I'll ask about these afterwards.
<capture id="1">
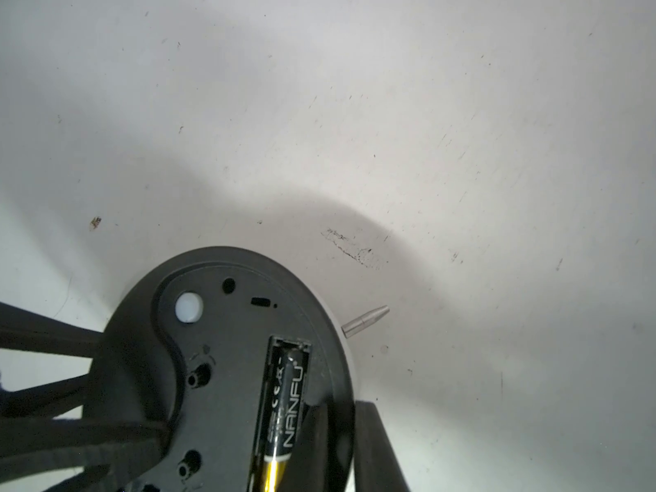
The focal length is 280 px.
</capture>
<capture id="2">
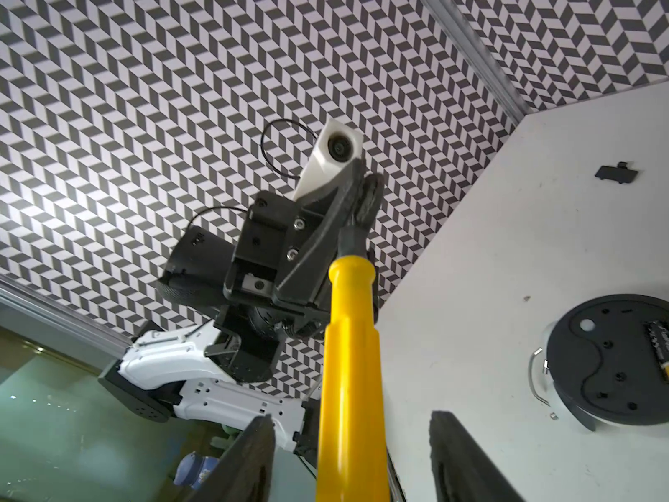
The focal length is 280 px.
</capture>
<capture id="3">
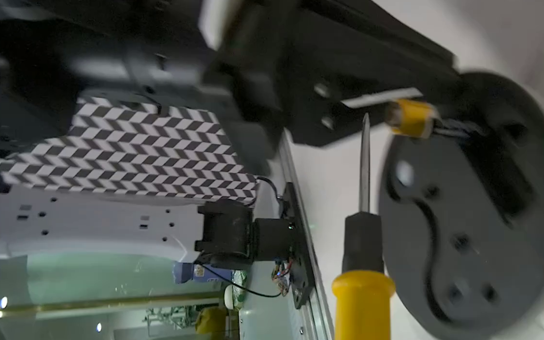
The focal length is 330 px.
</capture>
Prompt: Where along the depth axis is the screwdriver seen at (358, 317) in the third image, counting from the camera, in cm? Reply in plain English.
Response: That's 8.3 cm.

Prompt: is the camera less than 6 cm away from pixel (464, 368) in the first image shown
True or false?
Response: False

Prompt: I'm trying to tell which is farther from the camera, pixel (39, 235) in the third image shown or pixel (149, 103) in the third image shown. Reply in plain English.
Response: The farther one is pixel (39, 235) in the third image shown.

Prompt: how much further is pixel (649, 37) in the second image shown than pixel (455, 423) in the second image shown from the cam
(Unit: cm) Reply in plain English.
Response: Around 34.5 cm deeper.

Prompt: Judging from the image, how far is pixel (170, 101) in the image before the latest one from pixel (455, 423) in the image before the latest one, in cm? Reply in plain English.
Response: Roughly 63.8 cm in a straight line.

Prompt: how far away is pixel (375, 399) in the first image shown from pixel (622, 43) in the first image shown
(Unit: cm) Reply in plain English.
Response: ~20.9 cm

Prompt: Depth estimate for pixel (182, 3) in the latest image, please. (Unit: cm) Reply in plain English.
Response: 14.2 cm from the camera.

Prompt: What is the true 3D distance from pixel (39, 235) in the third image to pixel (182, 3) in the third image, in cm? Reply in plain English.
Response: About 34.7 cm apart.

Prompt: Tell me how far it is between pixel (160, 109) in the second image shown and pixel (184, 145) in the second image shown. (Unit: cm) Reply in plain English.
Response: About 6.7 cm apart.

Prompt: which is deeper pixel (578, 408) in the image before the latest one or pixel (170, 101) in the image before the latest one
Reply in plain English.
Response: Pixel (170, 101) in the image before the latest one is further.

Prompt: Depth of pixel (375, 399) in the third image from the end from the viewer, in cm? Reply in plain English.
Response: About 13.4 cm from the camera.

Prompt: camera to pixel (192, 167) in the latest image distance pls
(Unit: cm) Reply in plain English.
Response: Maybe 75.4 cm.

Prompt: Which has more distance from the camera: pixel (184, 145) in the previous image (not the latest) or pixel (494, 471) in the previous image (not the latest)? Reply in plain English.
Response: That's pixel (184, 145) in the previous image (not the latest).

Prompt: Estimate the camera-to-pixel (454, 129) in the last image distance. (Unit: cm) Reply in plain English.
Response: 13.8 cm or so.

